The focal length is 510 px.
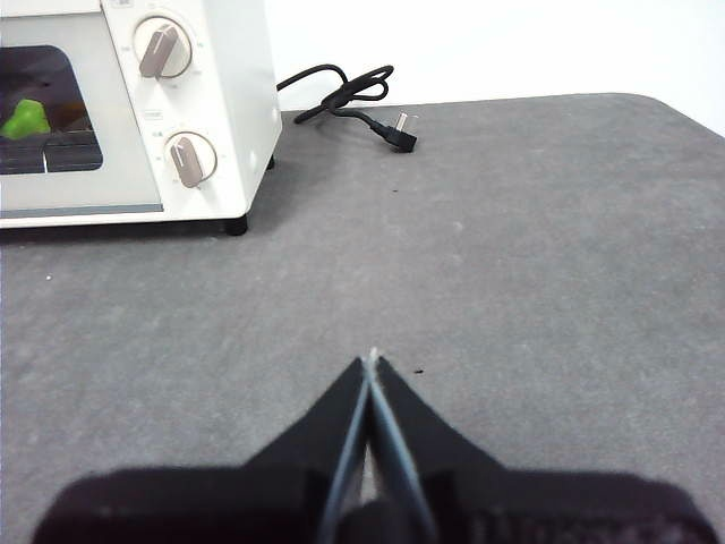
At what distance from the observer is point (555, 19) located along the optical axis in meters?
0.67

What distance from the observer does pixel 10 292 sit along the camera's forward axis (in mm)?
373

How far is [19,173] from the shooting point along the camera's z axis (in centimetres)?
38.3

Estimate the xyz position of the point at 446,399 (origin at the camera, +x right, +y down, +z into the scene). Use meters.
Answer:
(0.041, 0.070, 0.276)

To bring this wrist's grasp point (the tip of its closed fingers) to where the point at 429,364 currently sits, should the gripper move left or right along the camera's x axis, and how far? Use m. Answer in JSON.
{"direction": "right", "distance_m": 0.034}

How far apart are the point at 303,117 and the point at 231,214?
0.32m

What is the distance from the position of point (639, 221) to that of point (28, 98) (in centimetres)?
47.1

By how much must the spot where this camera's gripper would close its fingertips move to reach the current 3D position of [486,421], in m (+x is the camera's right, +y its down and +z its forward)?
(0.059, 0.052, 0.130)

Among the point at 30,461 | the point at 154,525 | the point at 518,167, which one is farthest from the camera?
the point at 518,167

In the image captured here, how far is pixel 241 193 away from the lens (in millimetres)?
394

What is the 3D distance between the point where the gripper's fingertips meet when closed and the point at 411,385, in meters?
0.16

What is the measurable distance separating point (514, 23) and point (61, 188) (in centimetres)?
57.0

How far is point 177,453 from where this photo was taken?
25.4 centimetres

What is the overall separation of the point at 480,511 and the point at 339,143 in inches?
23.30

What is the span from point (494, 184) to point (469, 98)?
0.28m

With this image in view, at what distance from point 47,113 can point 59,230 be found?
12.4cm

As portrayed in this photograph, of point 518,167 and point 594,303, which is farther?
point 518,167

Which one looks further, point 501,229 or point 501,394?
point 501,229

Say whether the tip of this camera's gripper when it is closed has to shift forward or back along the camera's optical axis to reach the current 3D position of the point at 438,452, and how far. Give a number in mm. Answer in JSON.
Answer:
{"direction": "back", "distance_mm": 51}

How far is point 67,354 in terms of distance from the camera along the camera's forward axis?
31.7 cm

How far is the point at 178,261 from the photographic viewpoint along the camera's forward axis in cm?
40.2

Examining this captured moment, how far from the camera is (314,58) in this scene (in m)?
0.69

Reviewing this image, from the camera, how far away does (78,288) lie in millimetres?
376

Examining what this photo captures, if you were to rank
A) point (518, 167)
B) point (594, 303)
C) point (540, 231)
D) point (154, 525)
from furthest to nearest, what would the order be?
point (518, 167) > point (540, 231) > point (594, 303) > point (154, 525)

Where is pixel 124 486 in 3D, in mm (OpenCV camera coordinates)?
(-26, 23, 54)

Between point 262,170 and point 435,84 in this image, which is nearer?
point 262,170

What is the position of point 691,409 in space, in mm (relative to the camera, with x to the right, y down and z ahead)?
(165, 72, 264)
